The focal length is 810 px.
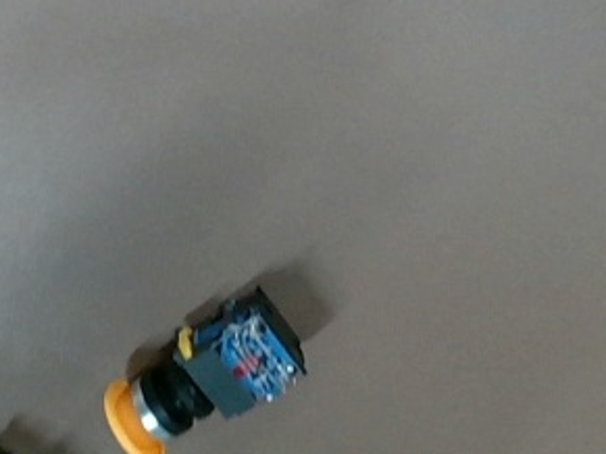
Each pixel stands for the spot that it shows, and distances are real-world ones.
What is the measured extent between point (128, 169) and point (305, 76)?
8.0cm

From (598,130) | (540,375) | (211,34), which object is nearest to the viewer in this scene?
(211,34)

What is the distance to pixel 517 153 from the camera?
32.6 centimetres

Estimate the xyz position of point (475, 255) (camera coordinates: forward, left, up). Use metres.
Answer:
(0.342, -0.071, -0.011)

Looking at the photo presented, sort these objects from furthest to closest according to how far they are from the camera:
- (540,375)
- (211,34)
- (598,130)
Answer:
(540,375) → (598,130) → (211,34)

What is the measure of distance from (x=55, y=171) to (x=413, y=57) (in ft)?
0.488

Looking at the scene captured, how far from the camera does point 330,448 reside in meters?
0.375

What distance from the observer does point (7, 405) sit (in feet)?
1.177

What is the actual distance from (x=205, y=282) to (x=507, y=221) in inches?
5.01

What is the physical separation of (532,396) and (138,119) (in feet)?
0.691

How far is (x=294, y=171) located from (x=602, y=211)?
0.127 m

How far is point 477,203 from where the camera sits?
0.333 metres

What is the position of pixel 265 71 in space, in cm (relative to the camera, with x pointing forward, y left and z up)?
(30.9, 1.5, 6.0)

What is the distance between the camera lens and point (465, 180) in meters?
0.329

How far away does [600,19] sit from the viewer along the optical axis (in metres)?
0.308

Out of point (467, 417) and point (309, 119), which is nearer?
point (309, 119)

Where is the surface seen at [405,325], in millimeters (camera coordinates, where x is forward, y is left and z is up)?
(353, -43, -42)

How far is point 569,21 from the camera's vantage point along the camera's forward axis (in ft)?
1.009

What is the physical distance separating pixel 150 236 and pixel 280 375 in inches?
3.05

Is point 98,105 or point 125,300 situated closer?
point 98,105

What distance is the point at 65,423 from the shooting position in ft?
1.194

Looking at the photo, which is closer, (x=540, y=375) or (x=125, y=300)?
(x=125, y=300)

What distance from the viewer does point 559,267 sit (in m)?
0.346
